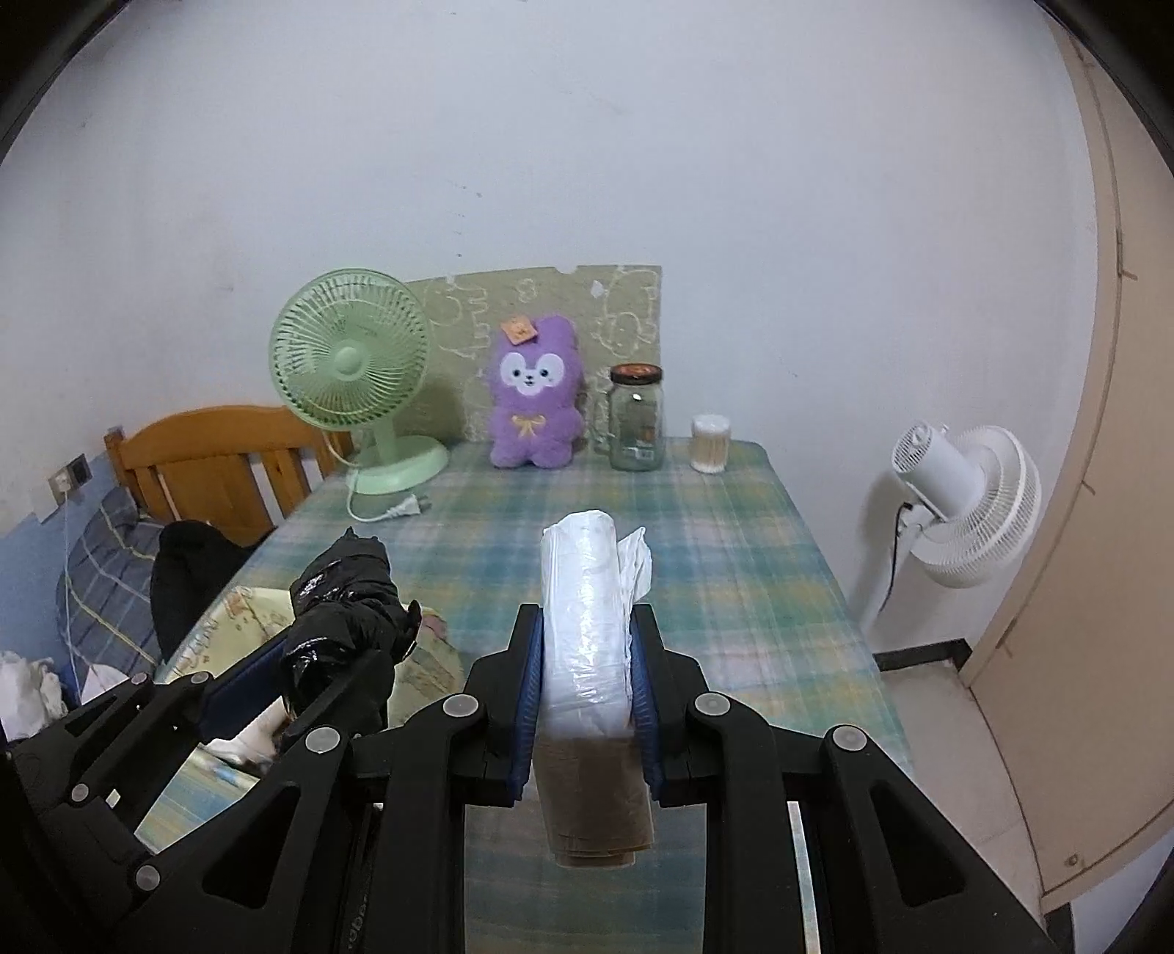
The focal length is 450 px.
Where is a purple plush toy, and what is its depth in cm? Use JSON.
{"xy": [536, 379], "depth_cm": 60.9}
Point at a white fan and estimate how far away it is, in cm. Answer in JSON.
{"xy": [955, 538], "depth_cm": 53.2}
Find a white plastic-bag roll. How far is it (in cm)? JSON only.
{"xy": [596, 813], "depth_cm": 8.8}
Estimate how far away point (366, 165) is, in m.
0.502
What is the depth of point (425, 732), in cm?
6.9
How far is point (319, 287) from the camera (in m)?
0.423
